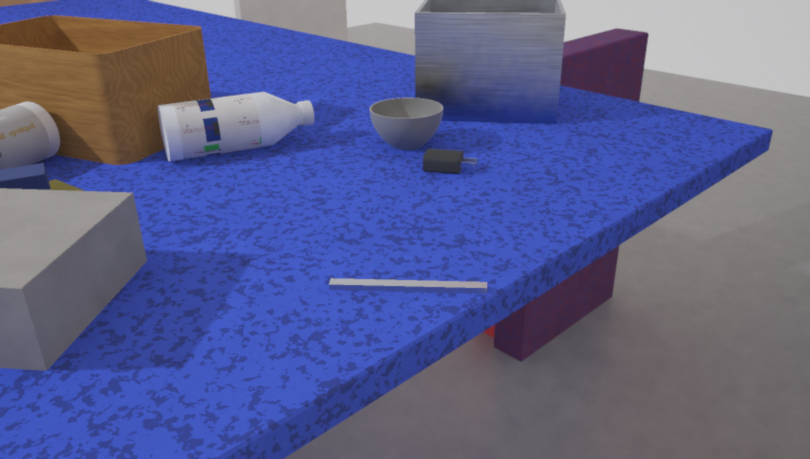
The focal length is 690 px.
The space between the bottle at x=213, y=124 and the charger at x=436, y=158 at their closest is 16.0 cm.
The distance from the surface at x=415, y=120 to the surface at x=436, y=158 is 6.3 cm.
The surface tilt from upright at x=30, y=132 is 20°.
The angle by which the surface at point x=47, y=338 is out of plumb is 0°.
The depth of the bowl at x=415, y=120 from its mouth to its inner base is 3.9 cm.
